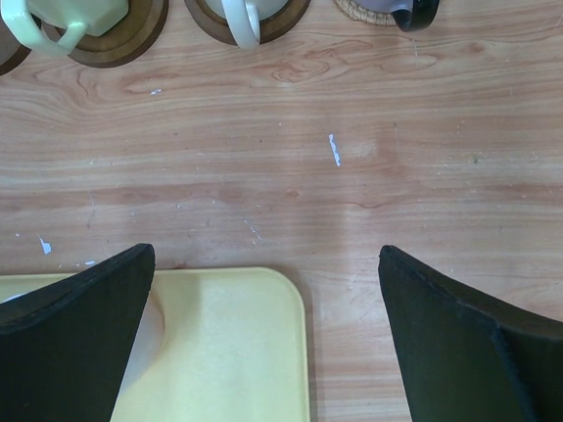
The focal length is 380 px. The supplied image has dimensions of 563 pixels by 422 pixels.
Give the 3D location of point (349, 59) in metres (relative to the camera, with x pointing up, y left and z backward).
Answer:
(0.121, -0.054, -0.302)

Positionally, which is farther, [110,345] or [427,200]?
[427,200]

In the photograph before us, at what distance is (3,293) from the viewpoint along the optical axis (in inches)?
12.40

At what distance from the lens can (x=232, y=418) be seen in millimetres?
292

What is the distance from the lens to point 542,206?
28.2 cm

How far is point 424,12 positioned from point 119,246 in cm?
27.7

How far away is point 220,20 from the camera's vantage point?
0.304 meters

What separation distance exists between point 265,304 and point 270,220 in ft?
0.211

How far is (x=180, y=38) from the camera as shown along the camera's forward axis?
31.6 cm

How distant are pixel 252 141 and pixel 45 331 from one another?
0.787 ft

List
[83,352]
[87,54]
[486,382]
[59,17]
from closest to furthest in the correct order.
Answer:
[486,382] → [83,352] → [59,17] → [87,54]

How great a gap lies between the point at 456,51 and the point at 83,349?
0.316m

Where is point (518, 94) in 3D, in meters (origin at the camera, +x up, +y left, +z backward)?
(0.089, -0.182, -0.288)

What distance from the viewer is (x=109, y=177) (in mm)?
316

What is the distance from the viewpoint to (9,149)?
32.5 centimetres

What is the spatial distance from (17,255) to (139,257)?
25.3cm

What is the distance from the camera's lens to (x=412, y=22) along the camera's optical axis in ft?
0.761

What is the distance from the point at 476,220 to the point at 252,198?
0.565 feet

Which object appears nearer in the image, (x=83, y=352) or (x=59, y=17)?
(x=83, y=352)

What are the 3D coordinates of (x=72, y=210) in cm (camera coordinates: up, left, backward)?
(0.1, 17.5, -31.7)

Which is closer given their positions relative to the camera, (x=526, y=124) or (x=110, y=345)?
(x=110, y=345)

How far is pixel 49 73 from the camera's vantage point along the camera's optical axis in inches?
12.82

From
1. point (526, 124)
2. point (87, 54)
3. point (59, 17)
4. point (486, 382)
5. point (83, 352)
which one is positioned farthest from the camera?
point (87, 54)
